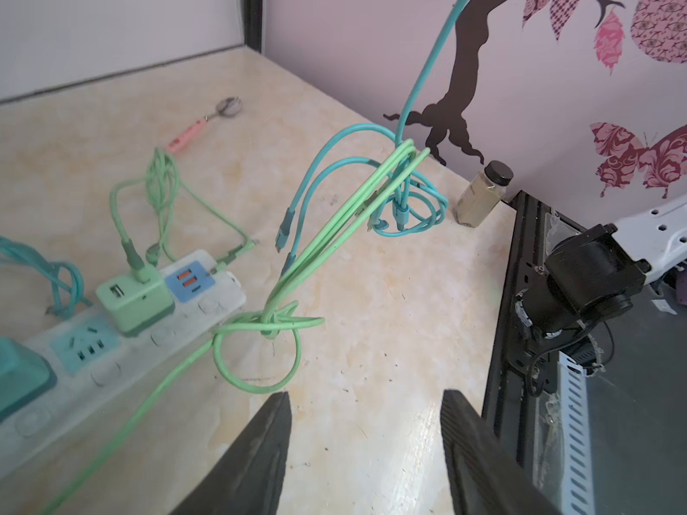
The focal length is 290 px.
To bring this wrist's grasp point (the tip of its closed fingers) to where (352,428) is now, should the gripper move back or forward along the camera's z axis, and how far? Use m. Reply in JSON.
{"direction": "forward", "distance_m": 0.189}

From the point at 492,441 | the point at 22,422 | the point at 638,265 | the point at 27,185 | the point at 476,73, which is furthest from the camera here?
the point at 476,73

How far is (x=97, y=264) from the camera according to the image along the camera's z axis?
1.029 feet

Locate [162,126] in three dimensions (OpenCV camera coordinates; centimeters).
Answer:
(-27.6, -18.9, 45.4)

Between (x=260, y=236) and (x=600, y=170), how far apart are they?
65.8 centimetres

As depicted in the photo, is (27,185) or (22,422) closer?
(22,422)

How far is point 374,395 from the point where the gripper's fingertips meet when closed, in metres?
0.231

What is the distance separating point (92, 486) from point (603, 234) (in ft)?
1.657

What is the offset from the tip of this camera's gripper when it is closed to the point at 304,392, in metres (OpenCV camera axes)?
(-0.044, 0.077, 0.196)

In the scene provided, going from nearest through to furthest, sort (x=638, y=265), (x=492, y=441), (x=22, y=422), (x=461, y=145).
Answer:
(x=492, y=441) → (x=22, y=422) → (x=638, y=265) → (x=461, y=145)

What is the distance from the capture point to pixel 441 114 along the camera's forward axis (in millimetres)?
636

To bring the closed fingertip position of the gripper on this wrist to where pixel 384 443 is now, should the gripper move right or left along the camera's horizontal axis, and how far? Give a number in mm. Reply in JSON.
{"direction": "right", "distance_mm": 34}

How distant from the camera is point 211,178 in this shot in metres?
0.420

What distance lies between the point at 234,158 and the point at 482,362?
1.480ft

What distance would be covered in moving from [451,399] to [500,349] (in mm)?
350

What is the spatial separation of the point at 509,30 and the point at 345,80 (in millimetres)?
363

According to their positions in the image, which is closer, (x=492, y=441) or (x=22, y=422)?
(x=492, y=441)

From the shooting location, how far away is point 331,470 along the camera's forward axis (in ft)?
0.861

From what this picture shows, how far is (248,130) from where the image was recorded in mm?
507

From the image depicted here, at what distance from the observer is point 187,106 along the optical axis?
0.499m

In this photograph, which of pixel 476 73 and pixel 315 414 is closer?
pixel 315 414

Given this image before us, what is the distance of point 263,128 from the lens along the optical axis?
0.522 m

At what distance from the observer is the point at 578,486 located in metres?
0.303

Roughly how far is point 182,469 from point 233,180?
0.326 metres

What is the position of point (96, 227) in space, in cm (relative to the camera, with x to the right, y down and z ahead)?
(-27.1, -3.2, 33.6)

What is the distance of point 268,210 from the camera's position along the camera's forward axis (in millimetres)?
415

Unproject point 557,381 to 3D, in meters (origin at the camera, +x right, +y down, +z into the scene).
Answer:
(0.279, 0.151, 0.363)
